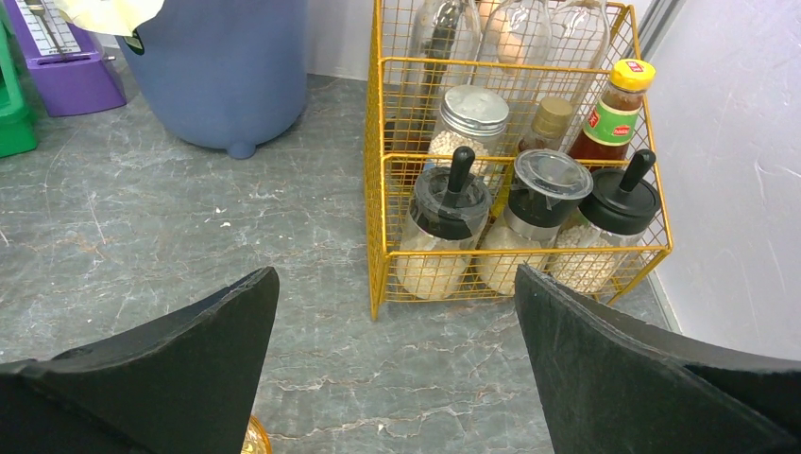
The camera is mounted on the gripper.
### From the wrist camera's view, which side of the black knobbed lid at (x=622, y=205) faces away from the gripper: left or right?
Right

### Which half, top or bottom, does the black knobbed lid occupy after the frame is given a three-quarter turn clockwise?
Top

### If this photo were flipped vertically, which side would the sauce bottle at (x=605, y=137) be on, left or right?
Right

